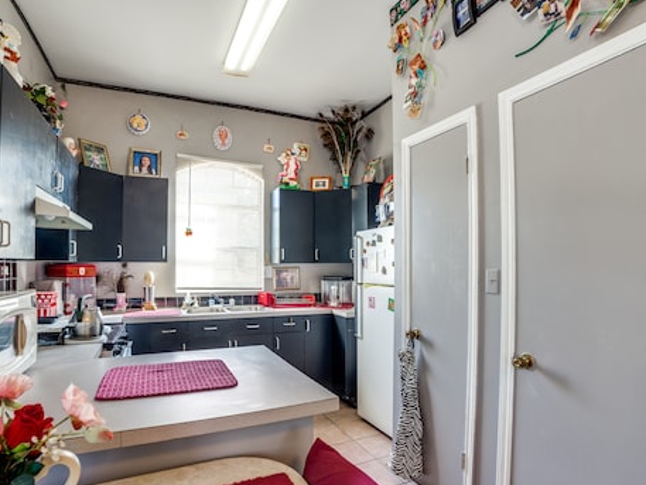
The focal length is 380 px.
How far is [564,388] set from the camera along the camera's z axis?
1486 mm

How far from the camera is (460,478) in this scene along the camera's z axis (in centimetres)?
197

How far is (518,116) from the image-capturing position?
1.72 metres

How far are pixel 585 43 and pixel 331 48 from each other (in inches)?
79.9

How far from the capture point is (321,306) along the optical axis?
13.8 feet

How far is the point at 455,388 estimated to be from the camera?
79.2 inches

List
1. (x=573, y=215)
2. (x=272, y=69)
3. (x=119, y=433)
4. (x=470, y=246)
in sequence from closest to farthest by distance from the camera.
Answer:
1. (x=119, y=433)
2. (x=573, y=215)
3. (x=470, y=246)
4. (x=272, y=69)

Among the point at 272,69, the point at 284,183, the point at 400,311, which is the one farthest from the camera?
the point at 284,183

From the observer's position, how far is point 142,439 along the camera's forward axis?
3.54 ft

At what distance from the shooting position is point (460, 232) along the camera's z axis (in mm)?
2027

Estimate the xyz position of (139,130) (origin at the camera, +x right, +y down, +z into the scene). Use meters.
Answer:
(-1.81, -1.09, 3.86)

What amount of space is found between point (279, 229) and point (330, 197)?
65cm

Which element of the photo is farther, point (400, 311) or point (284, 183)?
point (284, 183)

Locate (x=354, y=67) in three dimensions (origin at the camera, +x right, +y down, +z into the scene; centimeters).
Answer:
(27, -151, 339)

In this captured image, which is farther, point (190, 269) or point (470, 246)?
point (190, 269)

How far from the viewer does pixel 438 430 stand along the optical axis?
7.00ft

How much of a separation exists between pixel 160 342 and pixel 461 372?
2.53m

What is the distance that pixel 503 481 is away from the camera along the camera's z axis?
1698mm

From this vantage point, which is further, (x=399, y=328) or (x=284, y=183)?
(x=284, y=183)

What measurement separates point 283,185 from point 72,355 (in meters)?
2.63

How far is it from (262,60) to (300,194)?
134 cm

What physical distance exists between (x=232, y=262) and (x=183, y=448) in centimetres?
306

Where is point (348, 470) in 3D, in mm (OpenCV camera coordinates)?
(70, 625, 1024)
